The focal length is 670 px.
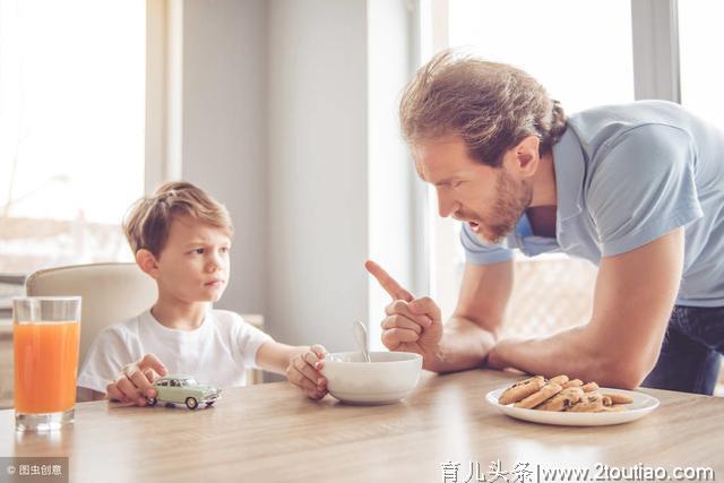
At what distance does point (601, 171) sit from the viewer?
113 cm

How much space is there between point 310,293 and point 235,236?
0.45 m

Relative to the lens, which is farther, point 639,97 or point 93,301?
point 639,97

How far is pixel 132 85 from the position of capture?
291 cm

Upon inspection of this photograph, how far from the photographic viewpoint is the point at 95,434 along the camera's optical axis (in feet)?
2.43

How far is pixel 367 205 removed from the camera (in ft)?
8.30

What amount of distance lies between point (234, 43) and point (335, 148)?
742mm

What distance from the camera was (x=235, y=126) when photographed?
117 inches

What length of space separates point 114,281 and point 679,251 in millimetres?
1185

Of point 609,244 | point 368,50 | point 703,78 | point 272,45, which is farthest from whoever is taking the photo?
point 272,45

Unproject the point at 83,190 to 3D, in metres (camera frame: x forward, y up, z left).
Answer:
(2.77, 0.21, 1.15)

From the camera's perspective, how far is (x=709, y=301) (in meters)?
1.37

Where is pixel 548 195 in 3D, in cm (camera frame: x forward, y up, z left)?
(131, 9, -36)

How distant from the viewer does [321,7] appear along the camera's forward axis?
2.76 m

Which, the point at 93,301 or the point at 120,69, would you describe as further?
the point at 120,69

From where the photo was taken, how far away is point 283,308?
9.55ft

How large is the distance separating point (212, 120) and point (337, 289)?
3.07 ft

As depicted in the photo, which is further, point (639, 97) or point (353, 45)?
point (353, 45)

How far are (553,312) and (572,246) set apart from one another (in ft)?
6.03

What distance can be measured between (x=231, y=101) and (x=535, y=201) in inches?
76.4

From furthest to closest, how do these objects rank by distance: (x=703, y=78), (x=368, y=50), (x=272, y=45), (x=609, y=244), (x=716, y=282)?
(x=272, y=45)
(x=368, y=50)
(x=703, y=78)
(x=716, y=282)
(x=609, y=244)

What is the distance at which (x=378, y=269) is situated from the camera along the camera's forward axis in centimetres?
115

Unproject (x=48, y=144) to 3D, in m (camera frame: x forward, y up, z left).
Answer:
(2.71, 0.39, 1.27)
